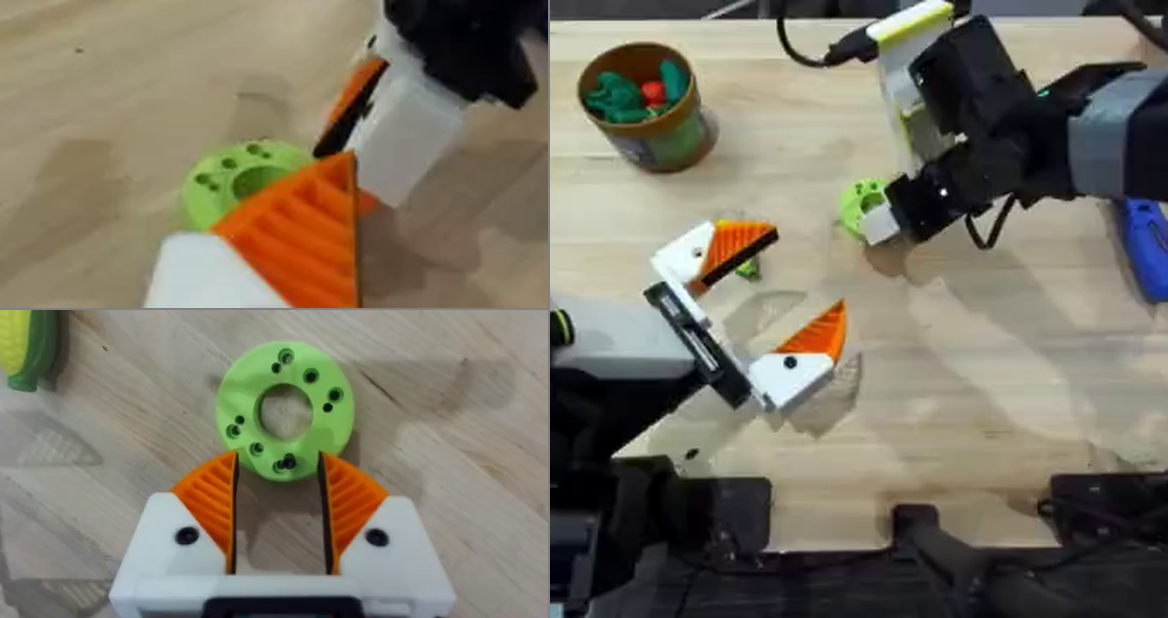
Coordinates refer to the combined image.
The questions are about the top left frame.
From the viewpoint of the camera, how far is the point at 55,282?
374 mm

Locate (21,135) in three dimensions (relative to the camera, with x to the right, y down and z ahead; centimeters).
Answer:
(-15.1, -1.1, 46.4)

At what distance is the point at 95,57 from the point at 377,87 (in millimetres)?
271

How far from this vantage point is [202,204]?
39.4cm

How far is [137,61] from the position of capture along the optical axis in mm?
539

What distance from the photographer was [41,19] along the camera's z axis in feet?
1.900

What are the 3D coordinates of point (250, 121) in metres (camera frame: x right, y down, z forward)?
(-0.014, -0.021, 0.485)

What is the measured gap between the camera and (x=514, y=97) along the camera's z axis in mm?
305

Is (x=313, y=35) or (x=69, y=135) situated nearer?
(x=69, y=135)

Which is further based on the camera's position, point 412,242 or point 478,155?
point 478,155

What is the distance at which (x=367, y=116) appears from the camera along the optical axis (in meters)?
0.332

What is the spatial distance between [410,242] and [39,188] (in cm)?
21.0

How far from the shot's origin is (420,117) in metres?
0.315

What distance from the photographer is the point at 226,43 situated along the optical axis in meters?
0.563

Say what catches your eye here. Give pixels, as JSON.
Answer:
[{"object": "ring", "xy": [236, 177]}]

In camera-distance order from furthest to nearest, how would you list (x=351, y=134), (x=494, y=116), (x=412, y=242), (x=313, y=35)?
(x=313, y=35) > (x=494, y=116) > (x=412, y=242) > (x=351, y=134)

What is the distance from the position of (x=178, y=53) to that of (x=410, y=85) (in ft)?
0.900

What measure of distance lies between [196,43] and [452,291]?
284 mm
